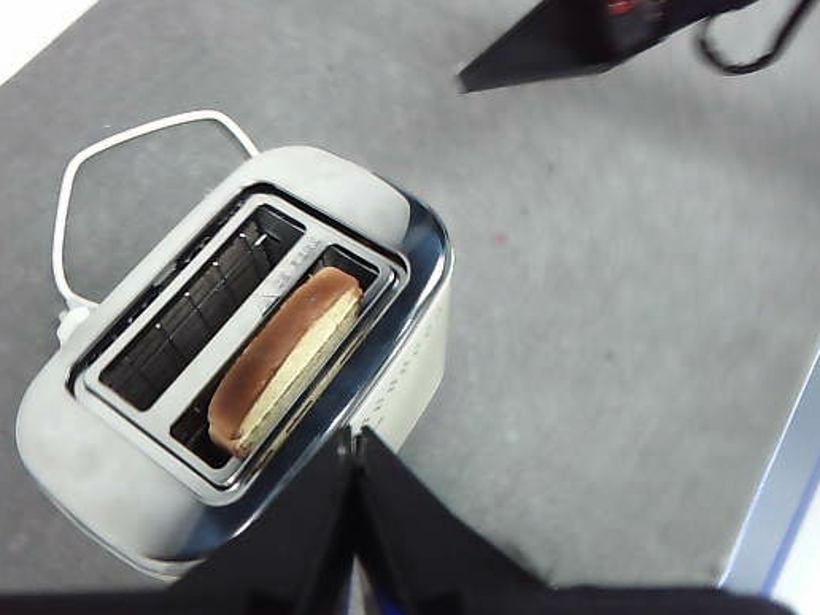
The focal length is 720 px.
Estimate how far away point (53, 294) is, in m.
0.633
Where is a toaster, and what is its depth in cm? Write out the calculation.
Position in the image: (113, 442)
Edges: (76, 523), (426, 206)
Size in the image = √((426 − 76)² + (523 − 206)²) = 472 px
Actual size ≈ 25.1 cm
Distance from the camera = focal length × actual size ÷ size in the image = 720 × 25.1 ÷ 472 = 38.3 cm
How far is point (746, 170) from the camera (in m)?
0.637
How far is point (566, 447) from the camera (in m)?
0.533
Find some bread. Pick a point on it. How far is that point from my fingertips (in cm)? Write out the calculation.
Where the fingertips would meet: at (359, 477), depth ≈ 12.3 cm
Bread: at (315, 318), depth ≈ 36.7 cm
Forward = object depth − fingertip depth = 36.7 − 12.3 = 24.4 cm
Right of the fingertips ≈ -2.1 cm
Down from the fingertips ≈ -2.2 cm
Total distance = √(forward² + right² + down²) = √(24.4² + (-2.1)² + (-2.2)²) = 24.6 cm
